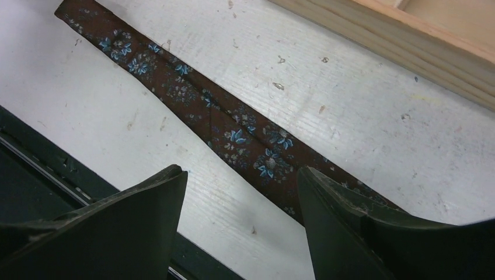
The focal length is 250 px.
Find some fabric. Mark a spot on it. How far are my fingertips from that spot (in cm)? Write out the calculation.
Where the fingertips would meet: at (240, 170), depth ≈ 14.9 cm
Fabric: at (265, 154), depth ≈ 21.0 cm
Forward = object depth - fingertip depth = 21.0 - 14.9 = 6.1 cm
Right of the fingertips ≈ 1.9 cm
Down from the fingertips ≈ -0.6 cm
Straight-line distance = √(forward² + right² + down²) = √(6.1² + 1.9² + (-0.6)²) = 6.4 cm
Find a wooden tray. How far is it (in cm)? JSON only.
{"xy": [432, 34], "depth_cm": 15.3}
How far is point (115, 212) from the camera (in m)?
0.078
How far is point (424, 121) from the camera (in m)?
0.192
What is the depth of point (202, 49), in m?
0.244
